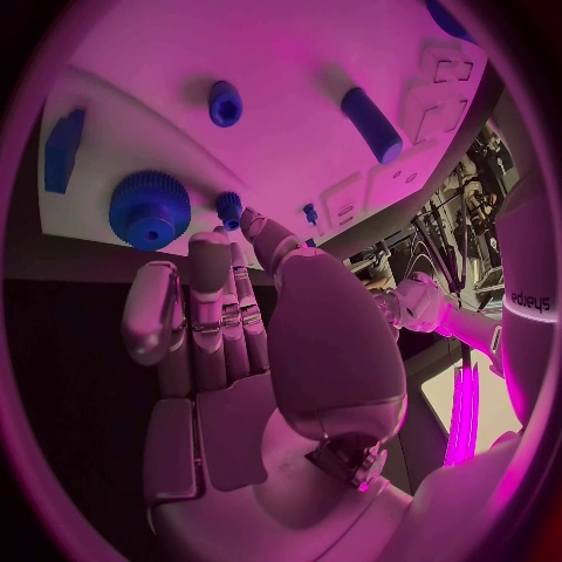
(1) Compare the depth of the blue cylinder @ [372, 123] and the small blue peg @ [230, 208]. Which is farther?
Solution: the small blue peg
(2) the depth at the blue gear @ [150, 208]? A rough figure will do.
Solution: 7 centimetres
(3) depth from camera for the surface at [356, 137]
A rough figure will do.
Solution: 10 centimetres
(4) Guess how far the surface at [293, 146] is from the lens. A rough figure will do.
Solution: 10 centimetres
(5) What's the depth of the surface at [217, 142] in this frame? A rough figure will do.
Solution: 7 centimetres
